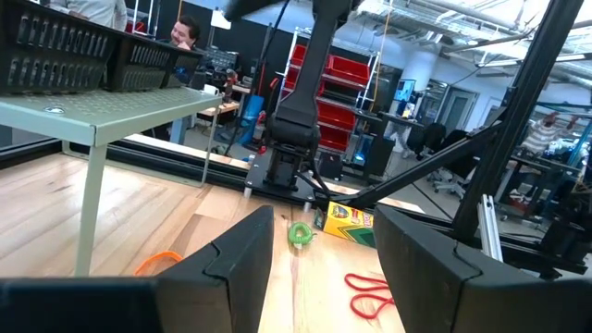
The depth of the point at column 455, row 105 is 405.4 centimetres.
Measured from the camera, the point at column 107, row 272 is 27.0 centimetres away.
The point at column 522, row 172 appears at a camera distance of 365.8 centimetres.
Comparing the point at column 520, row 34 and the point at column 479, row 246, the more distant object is the point at column 520, row 34.
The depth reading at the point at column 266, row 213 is 9.8 centimetres.
